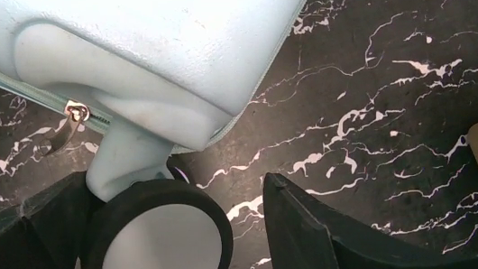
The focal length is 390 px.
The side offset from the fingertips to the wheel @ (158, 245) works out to 0.5 centimetres to the left.
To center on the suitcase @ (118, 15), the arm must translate left.
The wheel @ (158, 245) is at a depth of 13.6 centimetres.
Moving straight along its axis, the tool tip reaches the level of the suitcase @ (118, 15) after 1.8 centimetres.
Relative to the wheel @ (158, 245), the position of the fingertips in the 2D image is higher.
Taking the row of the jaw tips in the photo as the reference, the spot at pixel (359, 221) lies below it.
